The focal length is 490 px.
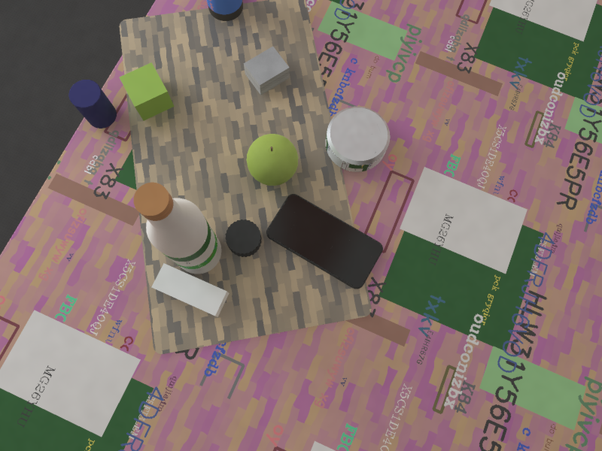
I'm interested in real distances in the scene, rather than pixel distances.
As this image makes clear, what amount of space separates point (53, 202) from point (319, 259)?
1.193ft

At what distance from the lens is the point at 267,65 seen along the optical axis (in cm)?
68.0

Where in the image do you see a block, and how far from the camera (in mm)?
[147,91], 650 mm

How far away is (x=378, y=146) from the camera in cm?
64.6

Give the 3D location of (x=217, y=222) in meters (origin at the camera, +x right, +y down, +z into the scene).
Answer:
(-0.112, -0.005, 0.651)

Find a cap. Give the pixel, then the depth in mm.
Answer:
[243,237], 623 mm

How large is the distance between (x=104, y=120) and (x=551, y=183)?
2.039 ft

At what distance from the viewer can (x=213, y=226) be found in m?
0.650

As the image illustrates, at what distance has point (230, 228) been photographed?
0.626m

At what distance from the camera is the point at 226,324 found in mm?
619

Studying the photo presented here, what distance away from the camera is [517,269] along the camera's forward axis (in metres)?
0.649

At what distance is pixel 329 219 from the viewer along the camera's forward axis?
64.8 centimetres

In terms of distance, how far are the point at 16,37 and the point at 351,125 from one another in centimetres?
142.2

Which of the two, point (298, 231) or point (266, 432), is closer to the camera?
point (266, 432)

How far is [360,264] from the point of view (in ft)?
2.081

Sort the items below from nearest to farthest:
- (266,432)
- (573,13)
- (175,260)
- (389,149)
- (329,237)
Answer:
(175,260), (266,432), (329,237), (389,149), (573,13)

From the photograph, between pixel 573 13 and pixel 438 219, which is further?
pixel 573 13

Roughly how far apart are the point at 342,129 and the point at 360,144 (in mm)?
32

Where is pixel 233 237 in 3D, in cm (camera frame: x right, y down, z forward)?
(-8.6, 1.6, 62.3)
